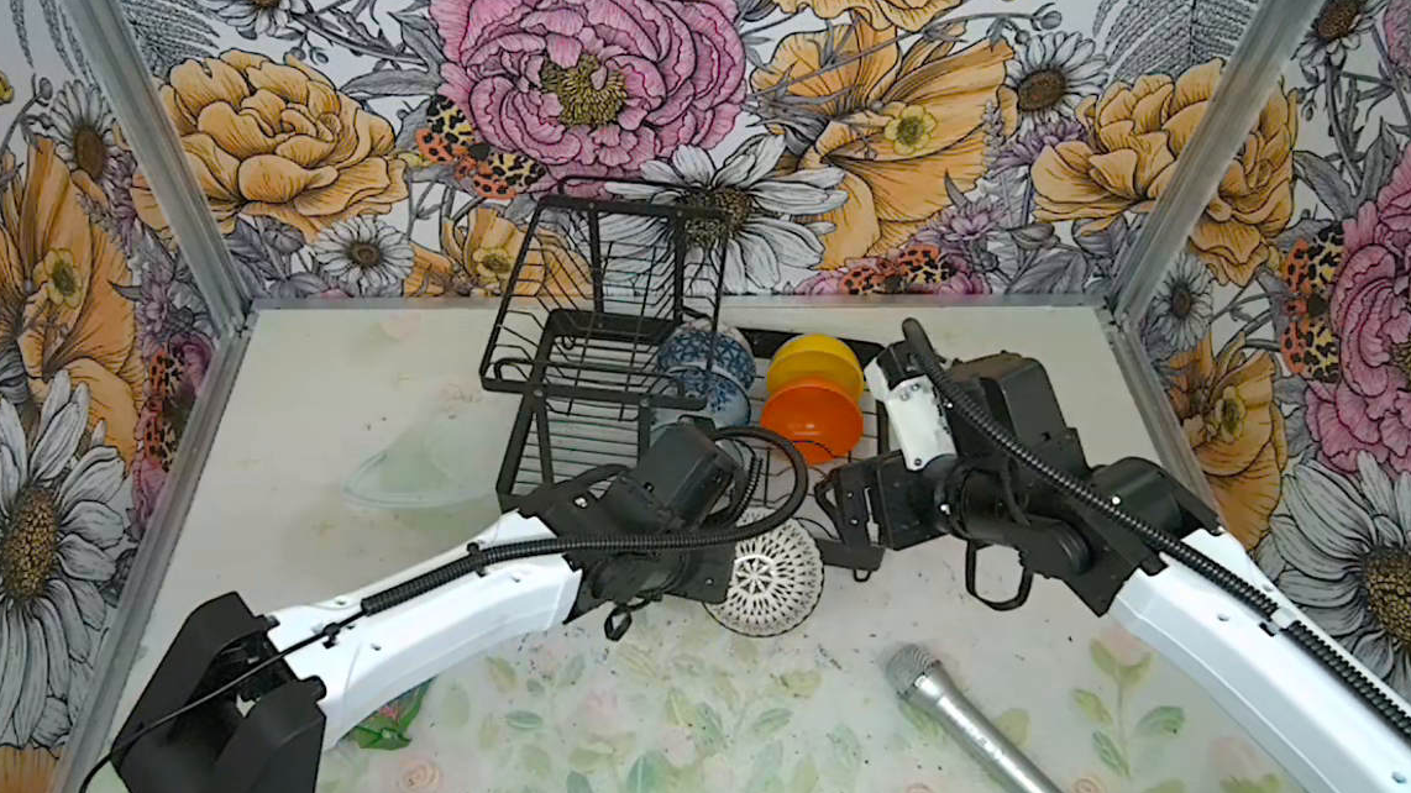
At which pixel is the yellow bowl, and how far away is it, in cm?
(807, 355), 105.1 cm
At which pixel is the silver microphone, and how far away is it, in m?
(919, 675), 0.872 m
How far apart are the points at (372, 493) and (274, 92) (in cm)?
45.8
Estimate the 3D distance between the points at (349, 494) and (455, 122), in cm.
43.8
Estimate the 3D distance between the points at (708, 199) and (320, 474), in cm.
56.4
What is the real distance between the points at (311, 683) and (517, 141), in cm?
76.9
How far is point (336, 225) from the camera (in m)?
1.19
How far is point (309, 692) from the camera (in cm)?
44.6
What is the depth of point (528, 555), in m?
0.55
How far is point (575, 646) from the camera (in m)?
0.94
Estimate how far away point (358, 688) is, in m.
0.47
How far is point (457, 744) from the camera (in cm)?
87.5
